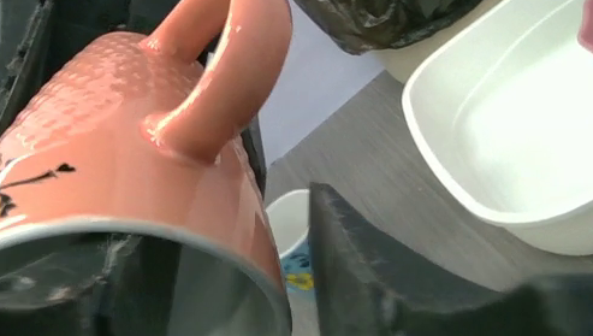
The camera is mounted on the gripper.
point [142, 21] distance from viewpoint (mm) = 214
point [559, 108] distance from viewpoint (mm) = 501
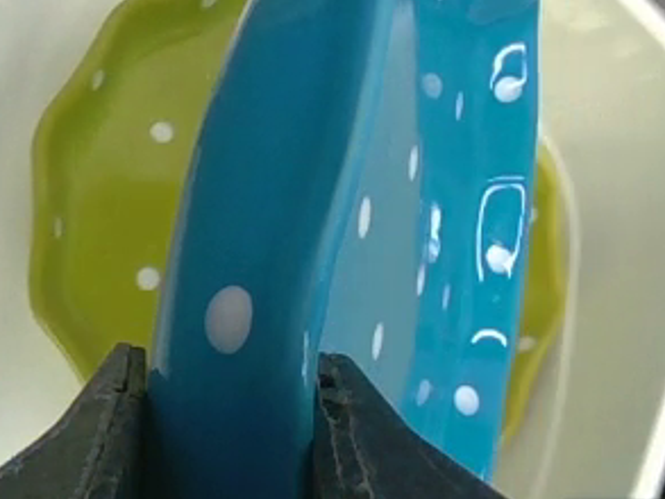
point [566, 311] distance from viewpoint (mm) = 367
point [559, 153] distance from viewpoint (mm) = 384
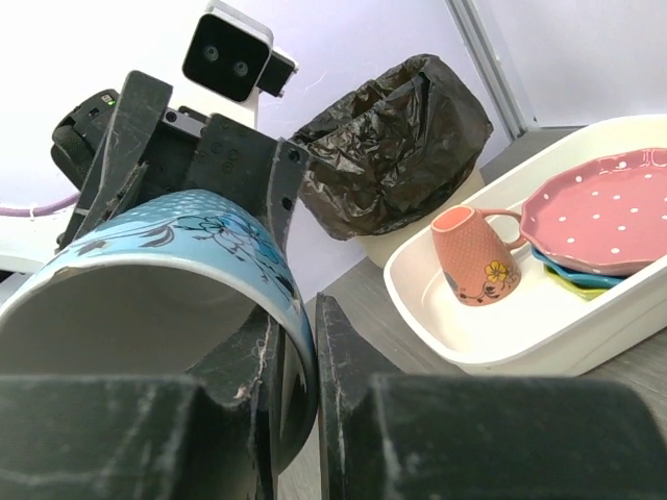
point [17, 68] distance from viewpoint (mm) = 639
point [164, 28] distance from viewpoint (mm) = 695
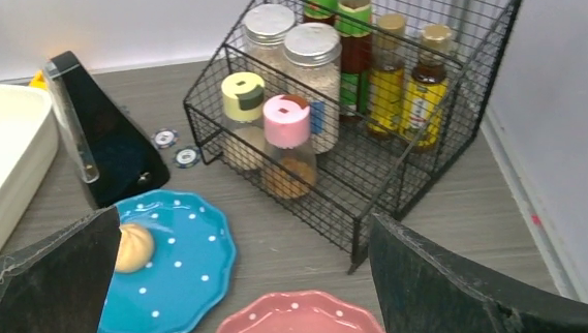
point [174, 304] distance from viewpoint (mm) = 463
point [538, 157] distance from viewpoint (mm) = 573
